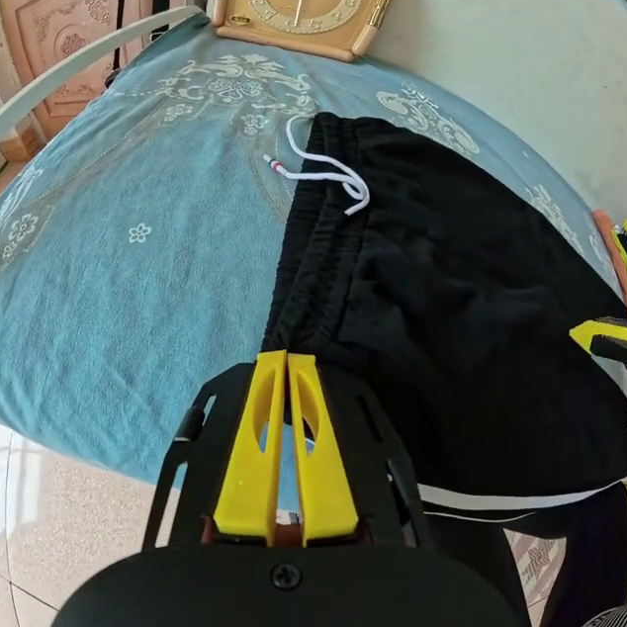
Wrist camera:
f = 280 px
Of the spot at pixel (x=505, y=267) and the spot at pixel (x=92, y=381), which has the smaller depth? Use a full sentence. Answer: Between the spot at pixel (x=505, y=267) and the spot at pixel (x=92, y=381), the one closer to the camera is the spot at pixel (x=92, y=381).
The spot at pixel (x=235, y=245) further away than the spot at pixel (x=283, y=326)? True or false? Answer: true
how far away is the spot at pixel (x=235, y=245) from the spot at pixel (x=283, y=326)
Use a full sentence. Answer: The 3D distance between the spot at pixel (x=283, y=326) and the spot at pixel (x=235, y=245) comes to 11.0 centimeters.
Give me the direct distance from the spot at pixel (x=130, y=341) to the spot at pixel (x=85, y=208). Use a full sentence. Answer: As the crow flies, the spot at pixel (x=130, y=341) to the spot at pixel (x=85, y=208) is 19.6 centimeters.
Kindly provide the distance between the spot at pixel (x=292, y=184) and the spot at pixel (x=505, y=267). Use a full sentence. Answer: Measured in 3D, the distance from the spot at pixel (x=292, y=184) to the spot at pixel (x=505, y=267) is 34.6 centimeters.
